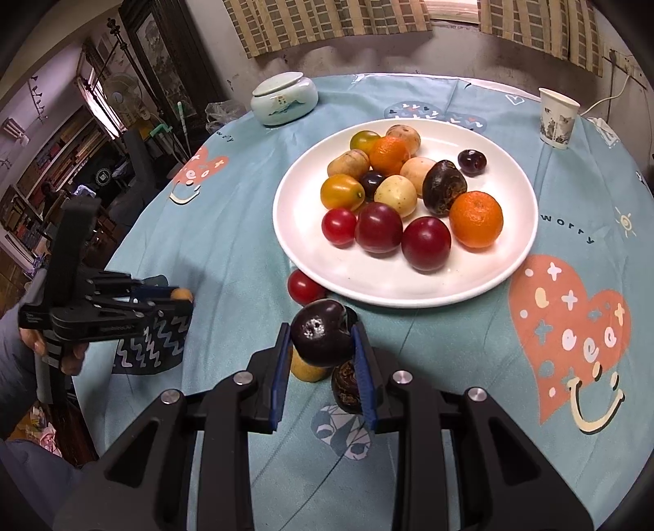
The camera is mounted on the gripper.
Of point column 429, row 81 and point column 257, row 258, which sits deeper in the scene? Point column 429, row 81.
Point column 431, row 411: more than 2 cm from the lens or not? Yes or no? Yes.
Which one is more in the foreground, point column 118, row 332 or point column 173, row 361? Point column 118, row 332.
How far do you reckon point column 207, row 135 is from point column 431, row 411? About 172.9 cm.
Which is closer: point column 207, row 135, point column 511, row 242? Point column 511, row 242.
